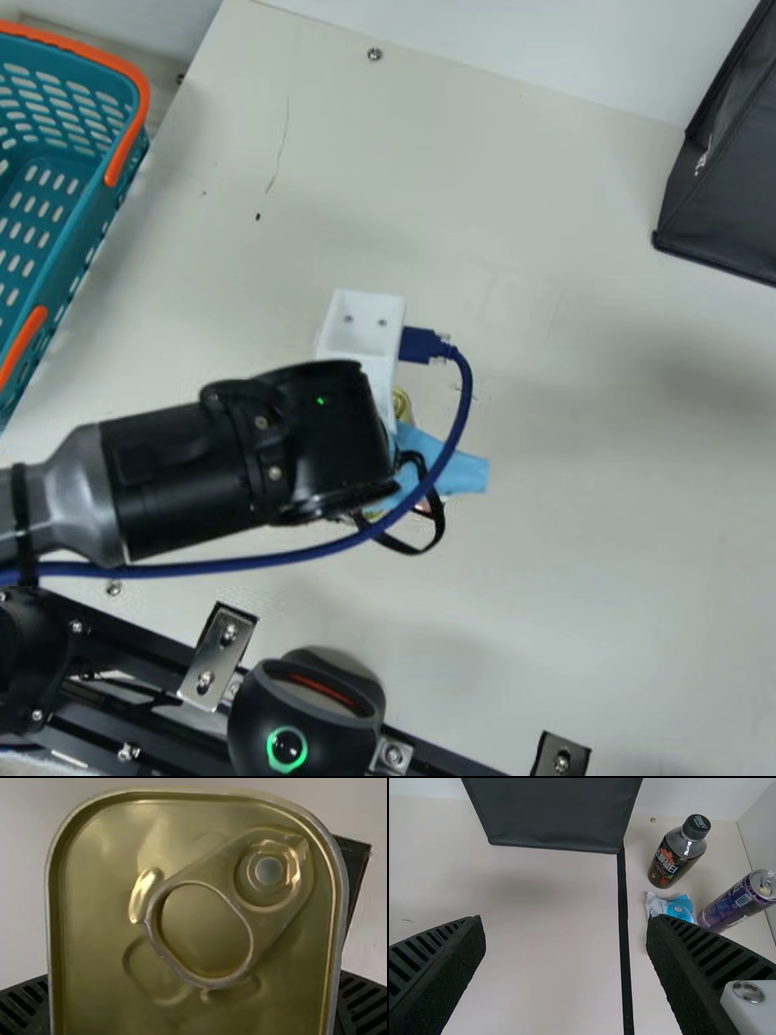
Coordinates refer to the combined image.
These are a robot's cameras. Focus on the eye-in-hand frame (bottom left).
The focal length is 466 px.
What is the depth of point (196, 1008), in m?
0.095
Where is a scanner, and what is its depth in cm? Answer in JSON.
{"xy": [357, 876], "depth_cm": 21.9}
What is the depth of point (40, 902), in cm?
21.8
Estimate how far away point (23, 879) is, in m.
0.215
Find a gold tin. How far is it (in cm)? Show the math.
Pixel: (193, 1031)
Endpoints: (51, 1011), (335, 1011)
Size in pixels = 335 - 51 = 284 px
True size: about 5.8 cm
Distance = focal length * true size / size in pixels = 466 * 5.8 / 284 = 9.5 cm
